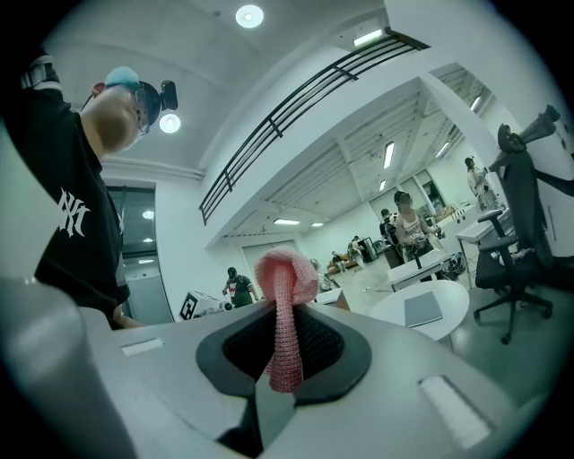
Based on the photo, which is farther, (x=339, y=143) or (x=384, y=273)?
(x=384, y=273)

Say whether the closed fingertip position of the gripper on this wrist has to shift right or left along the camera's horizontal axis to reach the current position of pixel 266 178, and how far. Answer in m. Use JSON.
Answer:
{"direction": "left", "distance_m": 0.316}

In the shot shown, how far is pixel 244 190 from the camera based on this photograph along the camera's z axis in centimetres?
234.9

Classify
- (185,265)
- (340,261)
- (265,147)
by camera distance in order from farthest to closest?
(340,261), (185,265), (265,147)

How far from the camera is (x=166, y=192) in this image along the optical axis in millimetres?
2985

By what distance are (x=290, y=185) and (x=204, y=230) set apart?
258.3 centimetres

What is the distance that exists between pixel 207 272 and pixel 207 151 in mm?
3523

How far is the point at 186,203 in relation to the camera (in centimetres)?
340.2

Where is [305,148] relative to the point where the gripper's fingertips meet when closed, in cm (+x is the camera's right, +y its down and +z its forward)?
(25.8, -119.8, 157.5)

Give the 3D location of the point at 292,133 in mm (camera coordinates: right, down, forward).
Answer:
(85, -1473, 1762)

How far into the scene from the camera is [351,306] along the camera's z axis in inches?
111.40

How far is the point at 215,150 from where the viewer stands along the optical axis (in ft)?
11.33

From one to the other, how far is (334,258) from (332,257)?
24.9 centimetres

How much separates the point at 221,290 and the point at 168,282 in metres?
1.35

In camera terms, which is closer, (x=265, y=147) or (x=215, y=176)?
(x=265, y=147)

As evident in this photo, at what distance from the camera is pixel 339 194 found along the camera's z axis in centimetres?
449.3

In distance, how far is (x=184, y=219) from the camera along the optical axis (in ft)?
10.50

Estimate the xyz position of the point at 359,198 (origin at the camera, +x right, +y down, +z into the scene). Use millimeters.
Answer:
(3367, -1533, 5787)

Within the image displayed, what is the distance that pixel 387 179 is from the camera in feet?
15.83

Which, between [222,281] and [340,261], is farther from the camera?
[340,261]

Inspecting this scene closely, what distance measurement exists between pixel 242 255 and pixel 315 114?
13.542 ft

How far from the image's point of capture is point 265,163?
206.4cm

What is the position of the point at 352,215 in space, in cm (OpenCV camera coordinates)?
(326.4, -78.0, 629.4)

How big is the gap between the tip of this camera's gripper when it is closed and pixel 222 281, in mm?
3937

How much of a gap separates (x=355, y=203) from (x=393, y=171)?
2326 mm

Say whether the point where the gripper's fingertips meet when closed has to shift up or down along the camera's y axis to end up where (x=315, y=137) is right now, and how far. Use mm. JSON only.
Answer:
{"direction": "up", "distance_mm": 1317}

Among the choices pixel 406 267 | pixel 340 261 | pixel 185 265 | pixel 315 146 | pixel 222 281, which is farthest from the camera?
pixel 340 261
